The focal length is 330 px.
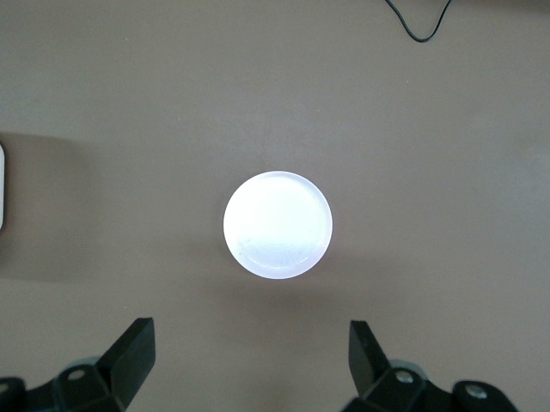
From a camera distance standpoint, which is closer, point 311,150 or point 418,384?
point 418,384

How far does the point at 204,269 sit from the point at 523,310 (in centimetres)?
57.4

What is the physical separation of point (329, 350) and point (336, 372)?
0.043 meters

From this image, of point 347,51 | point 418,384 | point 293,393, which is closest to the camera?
point 418,384

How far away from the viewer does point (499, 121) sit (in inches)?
22.32

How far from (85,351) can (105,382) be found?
23.77 inches

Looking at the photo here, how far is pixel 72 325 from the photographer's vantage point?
1.957ft

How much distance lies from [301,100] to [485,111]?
318 millimetres

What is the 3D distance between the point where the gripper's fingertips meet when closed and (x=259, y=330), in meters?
0.461

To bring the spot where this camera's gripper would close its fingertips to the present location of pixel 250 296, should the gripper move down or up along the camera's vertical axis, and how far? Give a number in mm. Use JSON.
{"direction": "down", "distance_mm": 99}

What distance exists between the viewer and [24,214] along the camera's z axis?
58.3cm

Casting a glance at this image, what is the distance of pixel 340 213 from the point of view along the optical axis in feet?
1.902

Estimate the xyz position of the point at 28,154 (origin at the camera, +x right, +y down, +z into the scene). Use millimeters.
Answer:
(-434, -92, 576)

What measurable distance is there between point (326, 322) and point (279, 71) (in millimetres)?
446

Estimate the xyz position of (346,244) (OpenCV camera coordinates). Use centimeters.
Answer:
(12.2, 6.5, 58.3)

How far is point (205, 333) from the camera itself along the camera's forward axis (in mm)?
596

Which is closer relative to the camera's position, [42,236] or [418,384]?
[418,384]

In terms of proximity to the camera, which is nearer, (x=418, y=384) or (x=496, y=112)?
(x=418, y=384)

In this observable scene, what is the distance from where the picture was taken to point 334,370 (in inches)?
23.58

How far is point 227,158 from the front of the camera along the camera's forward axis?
0.575 m

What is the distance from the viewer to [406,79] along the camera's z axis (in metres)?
0.563

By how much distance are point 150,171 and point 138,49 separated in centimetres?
20.8

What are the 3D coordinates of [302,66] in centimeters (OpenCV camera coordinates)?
(4.2, -24.0, 56.3)

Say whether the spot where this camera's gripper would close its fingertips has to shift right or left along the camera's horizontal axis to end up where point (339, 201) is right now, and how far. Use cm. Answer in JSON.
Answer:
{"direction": "right", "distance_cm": 12.0}

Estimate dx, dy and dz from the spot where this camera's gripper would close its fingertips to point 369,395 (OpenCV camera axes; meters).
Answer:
(0.038, -0.004, -0.067)

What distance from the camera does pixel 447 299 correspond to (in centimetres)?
58.9

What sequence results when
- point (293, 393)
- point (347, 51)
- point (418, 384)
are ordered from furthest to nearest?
point (293, 393), point (347, 51), point (418, 384)
